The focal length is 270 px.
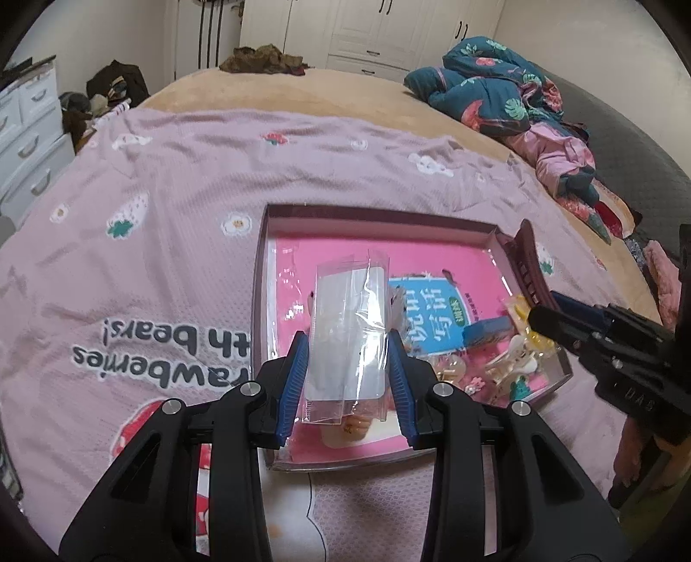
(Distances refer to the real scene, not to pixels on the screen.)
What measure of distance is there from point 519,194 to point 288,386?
0.59m

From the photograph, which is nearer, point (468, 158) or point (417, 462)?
point (417, 462)

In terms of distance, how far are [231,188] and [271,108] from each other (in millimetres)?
406

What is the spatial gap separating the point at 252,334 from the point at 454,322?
0.623 ft

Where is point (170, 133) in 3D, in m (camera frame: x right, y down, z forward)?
(-0.328, -0.274, 0.359)

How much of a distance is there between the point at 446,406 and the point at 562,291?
39.8 centimetres

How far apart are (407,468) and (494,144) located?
1.07m

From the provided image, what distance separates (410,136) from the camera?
19.90 inches

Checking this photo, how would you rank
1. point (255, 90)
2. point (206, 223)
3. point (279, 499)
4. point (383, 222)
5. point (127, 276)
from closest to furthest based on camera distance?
point (279, 499) → point (127, 276) → point (206, 223) → point (383, 222) → point (255, 90)

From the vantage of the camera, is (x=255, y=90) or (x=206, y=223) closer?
(x=206, y=223)

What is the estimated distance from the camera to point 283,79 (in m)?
0.82

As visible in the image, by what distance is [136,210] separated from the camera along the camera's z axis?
23.6 centimetres

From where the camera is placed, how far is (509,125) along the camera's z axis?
77.4 cm

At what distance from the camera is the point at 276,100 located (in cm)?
59.7

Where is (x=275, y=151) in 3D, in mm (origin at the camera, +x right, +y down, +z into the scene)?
(-105, -193, 355)

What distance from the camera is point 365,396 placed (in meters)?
0.11

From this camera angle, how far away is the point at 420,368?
0.305ft

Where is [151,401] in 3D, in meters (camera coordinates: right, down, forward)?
(-0.145, 0.091, 0.145)

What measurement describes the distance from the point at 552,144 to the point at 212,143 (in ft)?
3.47

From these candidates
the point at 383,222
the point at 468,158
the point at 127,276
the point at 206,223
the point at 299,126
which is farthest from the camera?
the point at 468,158

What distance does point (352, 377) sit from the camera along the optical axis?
4.42 inches

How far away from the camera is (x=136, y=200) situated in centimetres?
24.4

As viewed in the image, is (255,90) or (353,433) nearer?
(353,433)
